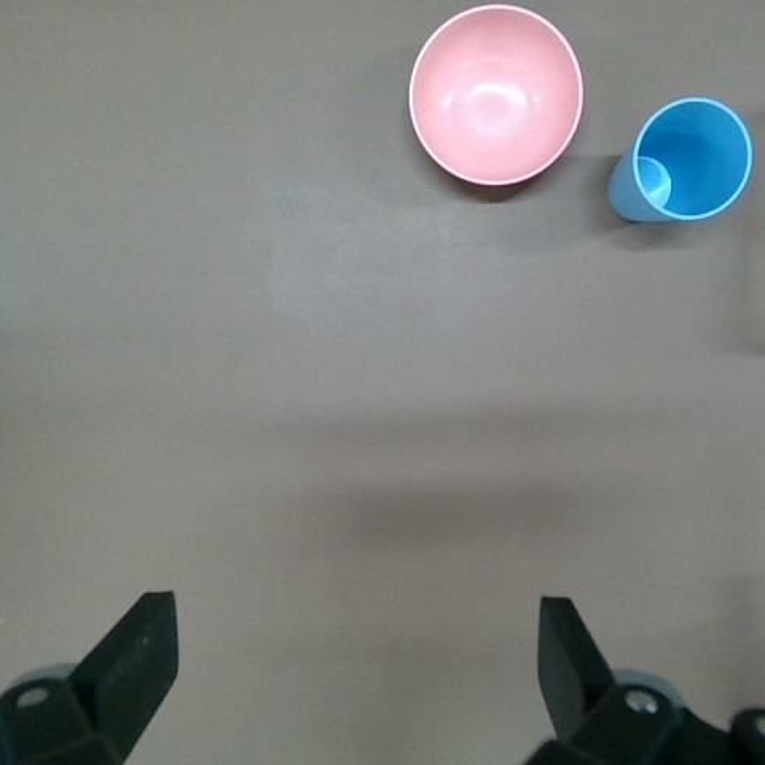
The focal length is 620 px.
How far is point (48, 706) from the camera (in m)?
0.102
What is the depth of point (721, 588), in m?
0.574
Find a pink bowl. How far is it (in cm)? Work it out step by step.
Pixel: (498, 88)
Endpoints: (410, 94), (582, 94)
Span in the image = 582 − 410 = 172 px
Actual span ≈ 13.6 cm
Distance from the camera = focal length × actual span / span in the image = 620 × 13.6 / 172 = 49.0 cm
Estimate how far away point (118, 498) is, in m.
0.577
